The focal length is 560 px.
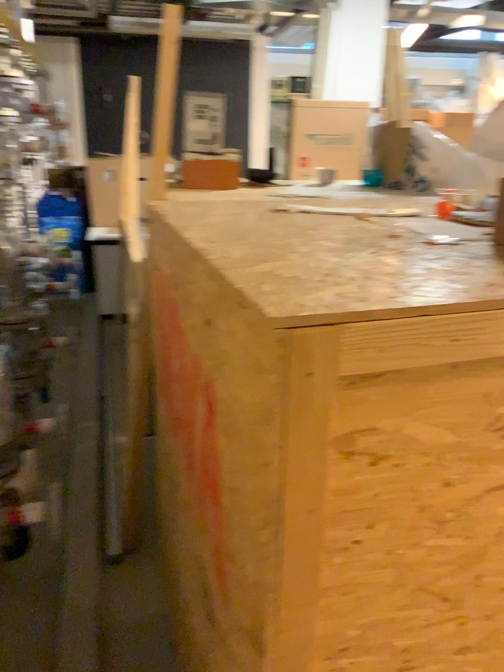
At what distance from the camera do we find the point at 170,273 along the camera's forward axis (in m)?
1.17

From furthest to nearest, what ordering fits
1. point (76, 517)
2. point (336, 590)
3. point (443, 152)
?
1. point (76, 517)
2. point (443, 152)
3. point (336, 590)

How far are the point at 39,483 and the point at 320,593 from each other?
5.59 feet

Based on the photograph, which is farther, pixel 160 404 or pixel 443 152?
pixel 443 152

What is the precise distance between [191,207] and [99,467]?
1.65m

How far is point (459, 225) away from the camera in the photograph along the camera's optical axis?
122 cm

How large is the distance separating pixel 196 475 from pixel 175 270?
0.40 m

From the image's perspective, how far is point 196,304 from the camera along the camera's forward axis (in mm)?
940

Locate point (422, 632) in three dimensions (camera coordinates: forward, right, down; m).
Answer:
(0.88, 0.27, 0.48)

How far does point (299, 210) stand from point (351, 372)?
81 centimetres

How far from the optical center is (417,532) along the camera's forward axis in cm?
80

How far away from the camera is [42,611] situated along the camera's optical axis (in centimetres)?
195

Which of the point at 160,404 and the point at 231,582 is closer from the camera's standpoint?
the point at 231,582

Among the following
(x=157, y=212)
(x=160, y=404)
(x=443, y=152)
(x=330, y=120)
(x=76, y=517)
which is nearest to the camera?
(x=157, y=212)

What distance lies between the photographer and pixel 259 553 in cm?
72

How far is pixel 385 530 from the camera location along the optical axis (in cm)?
78

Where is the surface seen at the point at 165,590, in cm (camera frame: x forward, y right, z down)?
(169, -26, 79)

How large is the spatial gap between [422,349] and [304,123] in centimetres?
403

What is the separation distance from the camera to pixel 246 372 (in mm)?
697

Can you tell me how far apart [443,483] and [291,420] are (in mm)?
287

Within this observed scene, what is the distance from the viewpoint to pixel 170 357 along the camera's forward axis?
126 centimetres

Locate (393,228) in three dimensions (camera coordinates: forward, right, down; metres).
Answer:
(1.18, 0.30, -0.21)

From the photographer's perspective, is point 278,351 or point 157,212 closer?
point 278,351
